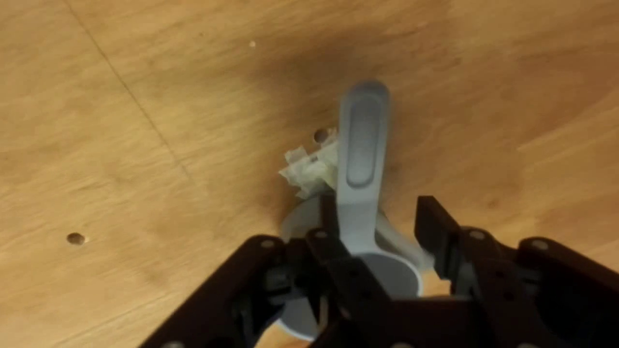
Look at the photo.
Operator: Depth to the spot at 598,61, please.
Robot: 21.7 cm.
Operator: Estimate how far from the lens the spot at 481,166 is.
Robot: 24.6 cm.
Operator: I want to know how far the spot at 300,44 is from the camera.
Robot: 17.8 cm.
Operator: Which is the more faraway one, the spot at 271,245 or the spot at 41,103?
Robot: The spot at 41,103.
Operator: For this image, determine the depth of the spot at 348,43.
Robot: 18.2 cm.
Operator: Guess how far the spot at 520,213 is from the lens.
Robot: 28.0 cm.
